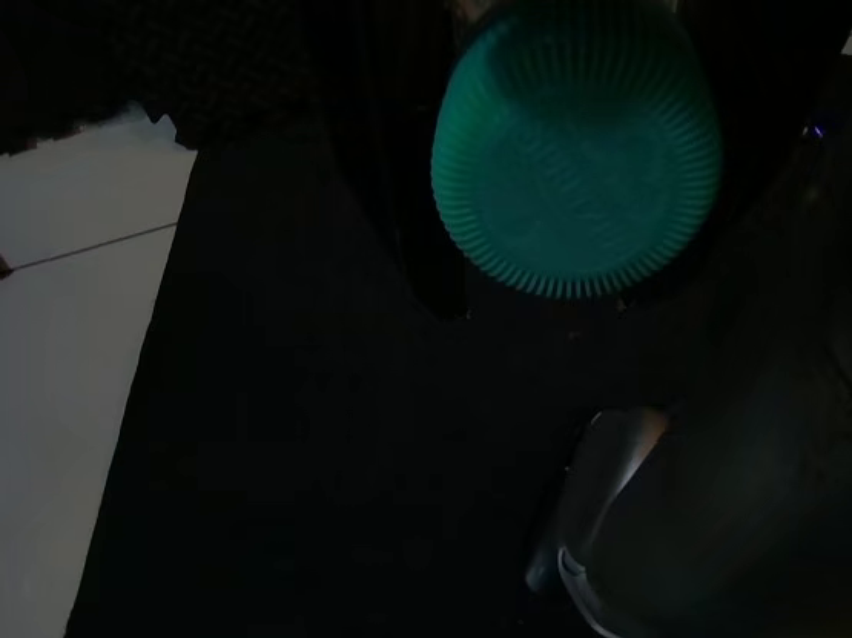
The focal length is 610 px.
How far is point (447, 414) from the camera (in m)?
0.605
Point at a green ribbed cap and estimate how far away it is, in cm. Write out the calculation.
Pixel: (576, 147)
Edges: (433, 149), (722, 149)
Span in pixels = 722 - 433 = 289 px
Actual span ≈ 3.2 cm
Distance = focal length * actual span / span in pixels = 610 * 3.2 / 289 = 6.8 cm
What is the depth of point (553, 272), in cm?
7.6
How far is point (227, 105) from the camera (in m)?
0.734
